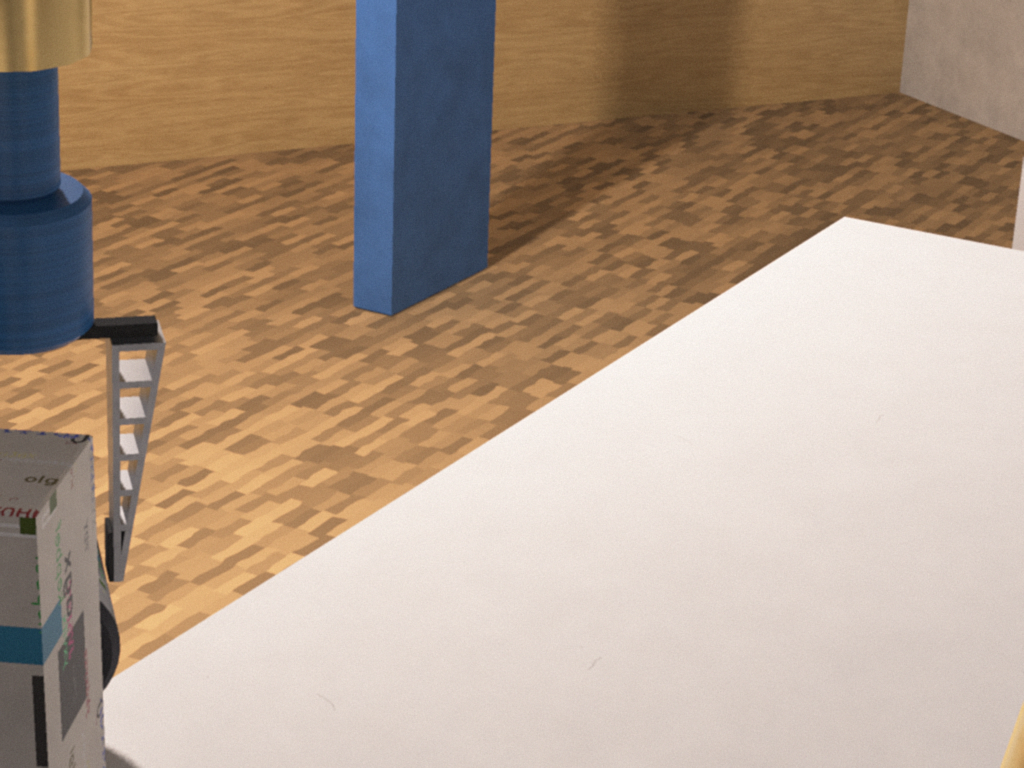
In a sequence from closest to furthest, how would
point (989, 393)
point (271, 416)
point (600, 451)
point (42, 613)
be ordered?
point (42, 613) < point (600, 451) < point (989, 393) < point (271, 416)

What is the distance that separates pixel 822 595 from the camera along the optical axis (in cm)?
116.8

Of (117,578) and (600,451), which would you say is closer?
(117,578)

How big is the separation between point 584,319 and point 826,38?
161.5 cm

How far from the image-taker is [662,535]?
1231 millimetres

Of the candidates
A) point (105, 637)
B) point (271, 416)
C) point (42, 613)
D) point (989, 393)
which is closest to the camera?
point (42, 613)

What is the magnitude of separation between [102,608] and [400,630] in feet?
0.716

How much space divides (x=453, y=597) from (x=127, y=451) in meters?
0.254

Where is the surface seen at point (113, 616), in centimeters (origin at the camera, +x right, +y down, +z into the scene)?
(-17.4, 10.2, 94.2)

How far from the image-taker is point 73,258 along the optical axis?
89.1cm

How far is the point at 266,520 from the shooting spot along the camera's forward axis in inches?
106.10

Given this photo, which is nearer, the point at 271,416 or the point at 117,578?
the point at 117,578

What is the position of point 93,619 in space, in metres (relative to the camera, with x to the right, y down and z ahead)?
(-0.120, 0.067, 0.616)

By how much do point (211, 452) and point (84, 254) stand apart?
2004 mm

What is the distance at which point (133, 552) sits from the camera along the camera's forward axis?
259.9 cm

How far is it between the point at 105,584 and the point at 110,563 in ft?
0.049

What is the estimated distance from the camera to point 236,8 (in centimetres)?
413.5

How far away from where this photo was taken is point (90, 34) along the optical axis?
0.869 metres

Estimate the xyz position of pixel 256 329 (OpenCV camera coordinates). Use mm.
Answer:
(-395, -84, 3329)

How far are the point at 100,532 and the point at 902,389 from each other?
1.429 m

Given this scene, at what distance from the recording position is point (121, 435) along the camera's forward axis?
968 millimetres

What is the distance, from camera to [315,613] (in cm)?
112.8
